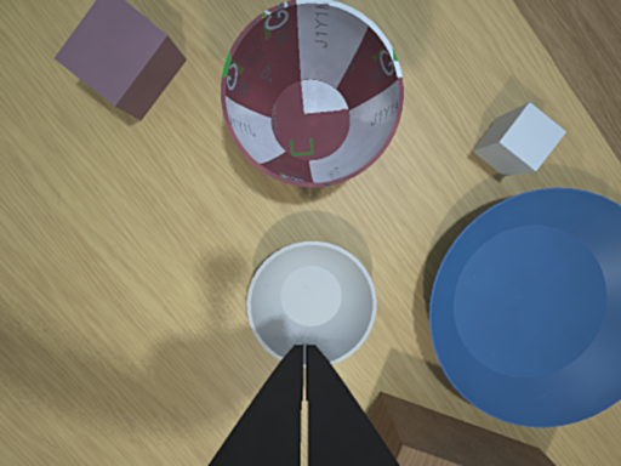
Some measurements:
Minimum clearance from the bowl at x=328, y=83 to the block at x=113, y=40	6.1 centimeters
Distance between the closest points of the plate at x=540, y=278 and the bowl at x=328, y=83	10.0 centimeters
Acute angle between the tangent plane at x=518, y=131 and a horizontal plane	1°
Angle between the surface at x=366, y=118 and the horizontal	64°
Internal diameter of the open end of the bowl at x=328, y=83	11.6 centimeters
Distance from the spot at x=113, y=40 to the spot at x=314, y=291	25.0 centimeters
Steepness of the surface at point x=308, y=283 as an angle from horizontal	0°
